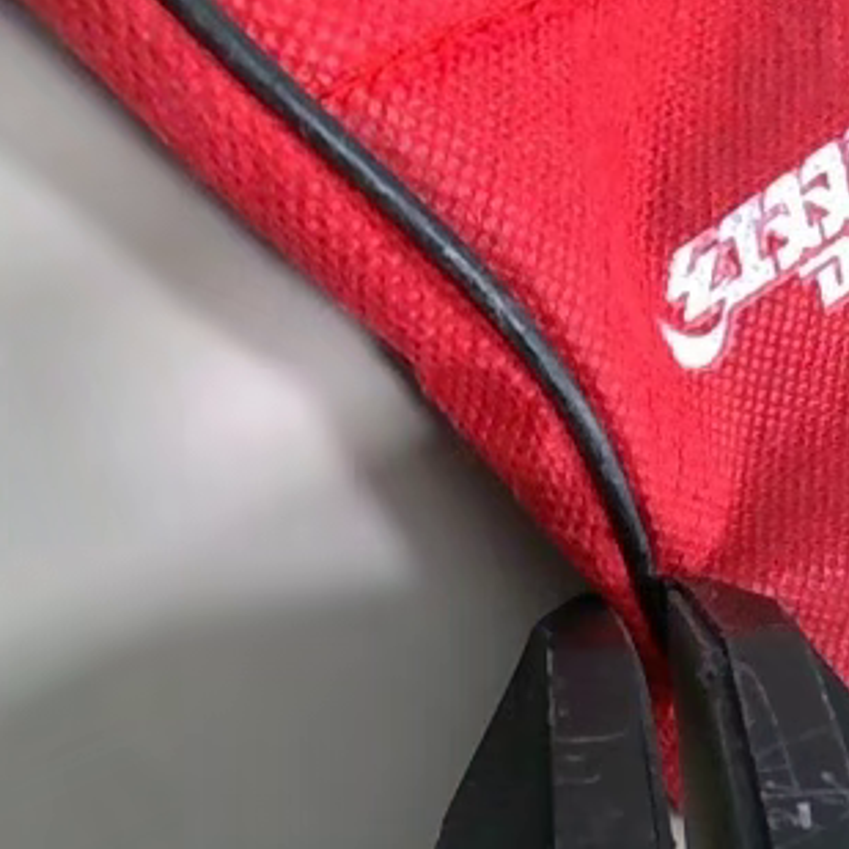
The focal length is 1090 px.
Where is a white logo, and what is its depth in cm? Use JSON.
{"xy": [844, 218], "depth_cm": 11.3}
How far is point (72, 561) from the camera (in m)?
0.085
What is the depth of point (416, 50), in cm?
8.4
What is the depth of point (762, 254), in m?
0.109
